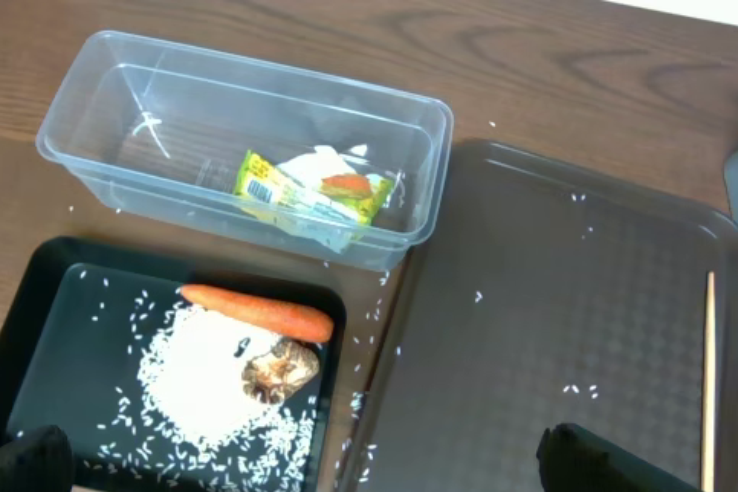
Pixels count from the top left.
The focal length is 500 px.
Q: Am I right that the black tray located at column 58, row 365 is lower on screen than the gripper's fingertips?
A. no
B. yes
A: A. no
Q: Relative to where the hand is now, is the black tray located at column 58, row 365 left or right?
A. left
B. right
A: A. left
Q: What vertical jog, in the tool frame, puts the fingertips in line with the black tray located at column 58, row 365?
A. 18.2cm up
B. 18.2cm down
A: B. 18.2cm down
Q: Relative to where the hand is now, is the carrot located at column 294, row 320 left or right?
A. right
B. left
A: B. left
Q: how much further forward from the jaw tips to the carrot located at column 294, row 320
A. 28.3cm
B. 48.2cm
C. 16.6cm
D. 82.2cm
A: A. 28.3cm
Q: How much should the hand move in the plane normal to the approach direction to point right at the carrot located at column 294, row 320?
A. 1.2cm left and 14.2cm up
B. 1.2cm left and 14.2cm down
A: B. 1.2cm left and 14.2cm down
